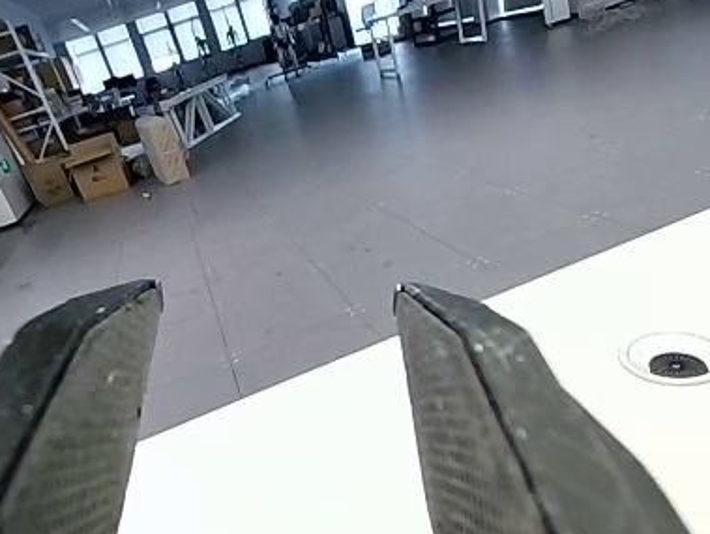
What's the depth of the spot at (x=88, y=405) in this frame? Close to 2.7 inches.
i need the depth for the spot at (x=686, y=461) I'd say 12.4 inches.
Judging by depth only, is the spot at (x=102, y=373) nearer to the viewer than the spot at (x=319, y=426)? Yes
